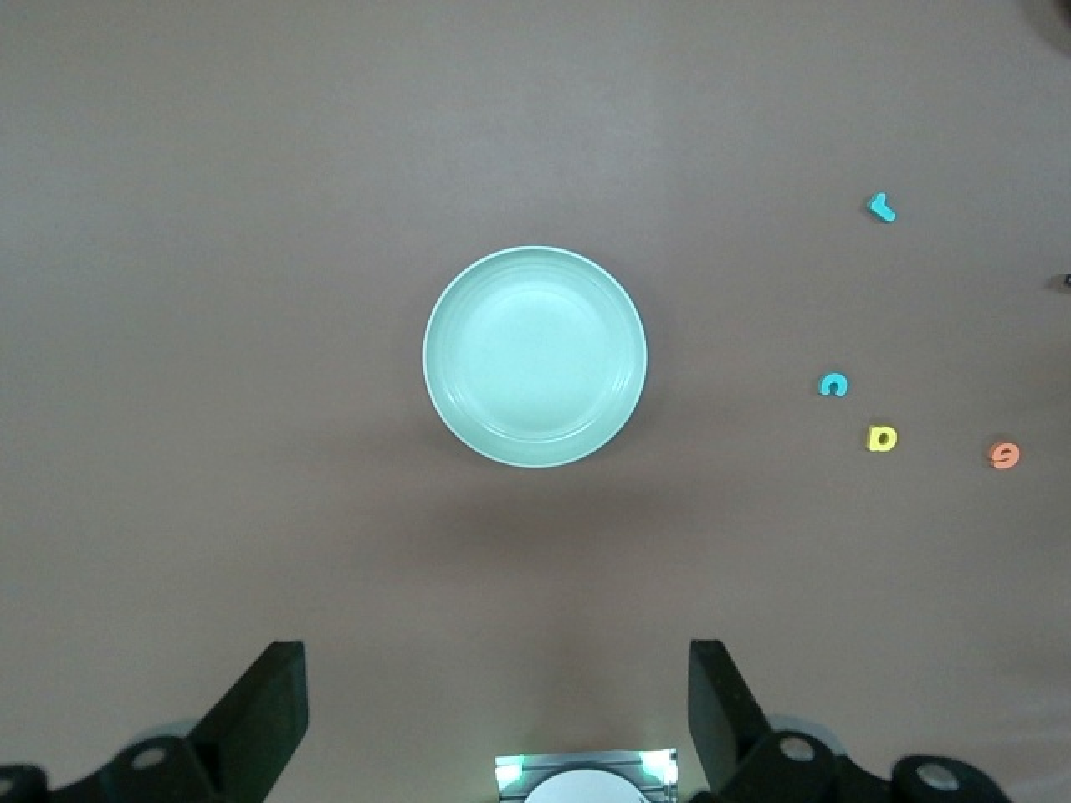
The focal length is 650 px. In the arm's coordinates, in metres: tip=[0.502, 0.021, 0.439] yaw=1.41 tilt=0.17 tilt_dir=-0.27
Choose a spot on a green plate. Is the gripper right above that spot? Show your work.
Green plate: pixel (532, 355)
Going straight down, the gripper lands at: (537, 356)
Offset right in the image: about -0.003 m
Offset up in the image: about 0.001 m
Image right, in the arm's axes = (cos(yaw), sin(yaw)) = (cos(1.41), sin(1.41)) = (0.160, 0.987)
Image up, in the arm's axes = (-sin(yaw), cos(yaw)) = (-0.987, 0.160)
Move = offset right * image right + offset up * image up = -0.003 * (0.160, 0.987) + 0.001 * (-0.987, 0.160) = (-0.001, -0.003) m
Goal = tip + move = (0.502, 0.021) + (-0.001, -0.003) = (0.501, 0.018) m
Length of the move = sqrt((-0.001)^2 + (-0.003)^2) = 0.003 m
Lined up (within 0.02 m)? 0.003 < 0.02, so yes
